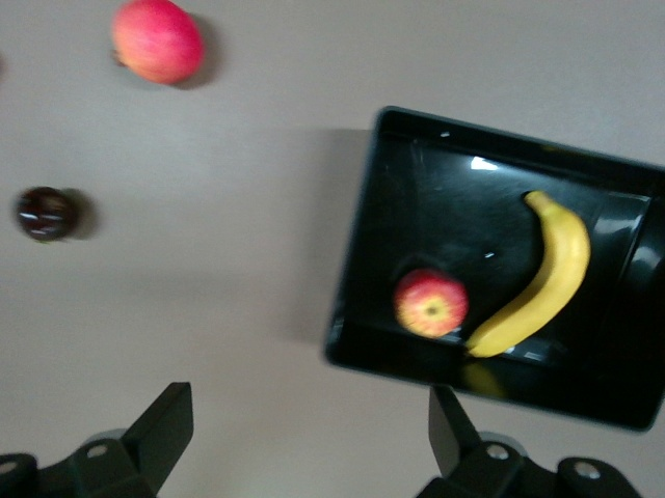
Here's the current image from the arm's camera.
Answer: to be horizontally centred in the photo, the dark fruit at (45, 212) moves right.
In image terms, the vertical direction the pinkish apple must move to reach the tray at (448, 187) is down.
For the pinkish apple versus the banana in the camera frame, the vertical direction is up.
